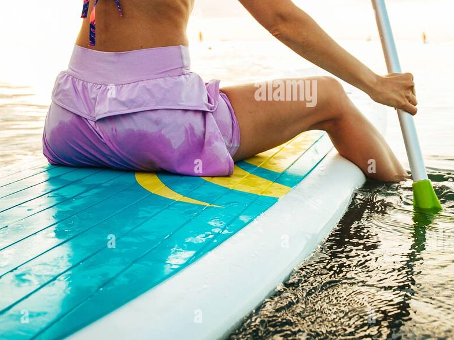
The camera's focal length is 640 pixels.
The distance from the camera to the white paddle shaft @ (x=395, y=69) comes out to 5.8 ft.
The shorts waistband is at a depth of 4.9 ft.
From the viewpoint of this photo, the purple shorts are 4.9 ft away.
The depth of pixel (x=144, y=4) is 4.8 ft.
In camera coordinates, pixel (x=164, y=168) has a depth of 5.4 ft.
